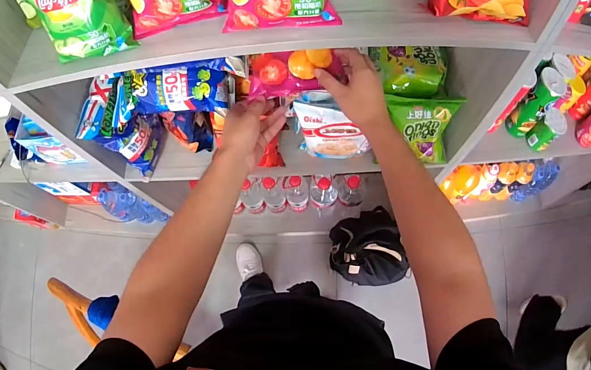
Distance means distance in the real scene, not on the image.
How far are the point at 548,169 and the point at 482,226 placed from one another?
0.401m

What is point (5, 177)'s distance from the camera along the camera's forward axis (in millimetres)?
807

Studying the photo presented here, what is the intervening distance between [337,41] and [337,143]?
1.074 feet

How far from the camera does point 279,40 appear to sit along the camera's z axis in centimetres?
36.2

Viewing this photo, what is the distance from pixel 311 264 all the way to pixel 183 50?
118.6 cm

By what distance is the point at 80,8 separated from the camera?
0.960ft

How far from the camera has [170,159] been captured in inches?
30.92

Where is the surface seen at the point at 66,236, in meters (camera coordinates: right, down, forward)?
(-1.136, 0.291, 1.451)

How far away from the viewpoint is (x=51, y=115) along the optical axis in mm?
507

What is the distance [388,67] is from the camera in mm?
630

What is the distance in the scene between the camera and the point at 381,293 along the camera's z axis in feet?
4.319

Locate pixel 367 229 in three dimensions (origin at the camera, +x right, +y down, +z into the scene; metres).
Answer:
(0.236, 0.149, 1.119)

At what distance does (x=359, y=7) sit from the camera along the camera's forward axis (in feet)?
1.225

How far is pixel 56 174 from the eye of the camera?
833 mm

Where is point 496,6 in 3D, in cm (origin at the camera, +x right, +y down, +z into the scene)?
(23.7, -19.5, 30.8)
